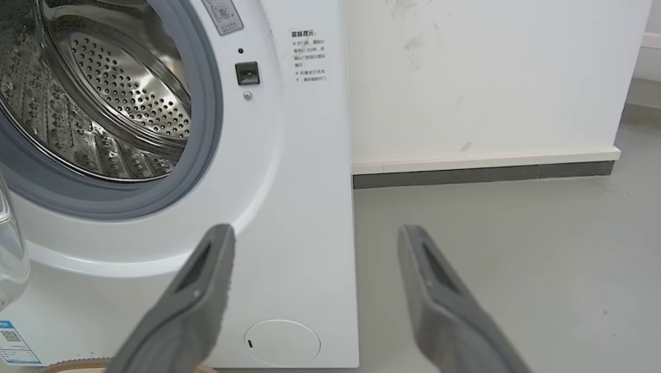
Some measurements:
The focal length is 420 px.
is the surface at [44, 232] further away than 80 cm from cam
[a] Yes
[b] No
b
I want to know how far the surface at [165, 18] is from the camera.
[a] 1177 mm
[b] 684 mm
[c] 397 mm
c
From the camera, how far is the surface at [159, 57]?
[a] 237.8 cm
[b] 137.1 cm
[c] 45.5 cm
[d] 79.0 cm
d
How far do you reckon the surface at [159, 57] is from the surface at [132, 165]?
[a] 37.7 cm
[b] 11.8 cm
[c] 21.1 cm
c
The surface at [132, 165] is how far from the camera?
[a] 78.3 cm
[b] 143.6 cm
a
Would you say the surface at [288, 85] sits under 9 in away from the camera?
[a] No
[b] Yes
a
